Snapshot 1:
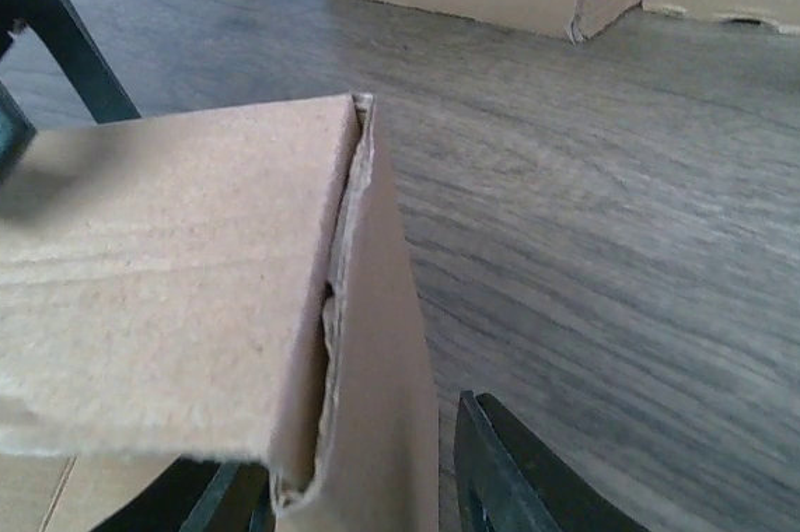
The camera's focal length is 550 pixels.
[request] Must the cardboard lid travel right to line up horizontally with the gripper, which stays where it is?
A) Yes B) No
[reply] A) Yes
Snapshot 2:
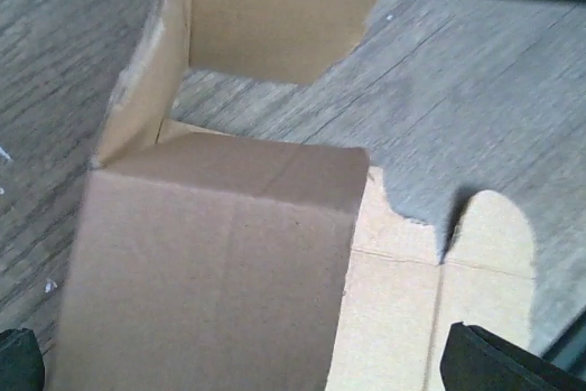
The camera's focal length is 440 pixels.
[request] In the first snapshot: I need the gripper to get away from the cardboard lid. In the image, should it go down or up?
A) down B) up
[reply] A) down
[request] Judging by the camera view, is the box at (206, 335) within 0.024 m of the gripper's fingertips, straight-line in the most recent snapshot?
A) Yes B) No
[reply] A) Yes
